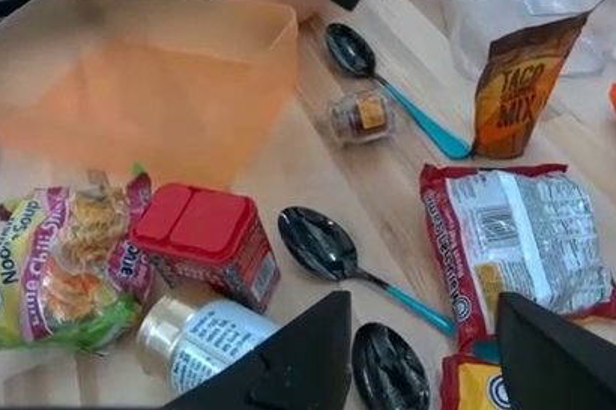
Question: Along the line the hand is pointing, how far ahead of the fingertips does the brown taco mix packet lie?
Answer: 10.7 inches forward.

Question: Along the line the hand is pointing, how far ahead of the fingertips does the jar lie?
Answer: 5.1 inches forward.

Question: Along the line the hand is pointing, how far ahead of the fingertips does the red-lidded tin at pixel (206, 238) lie?
Answer: 6.2 inches forward.

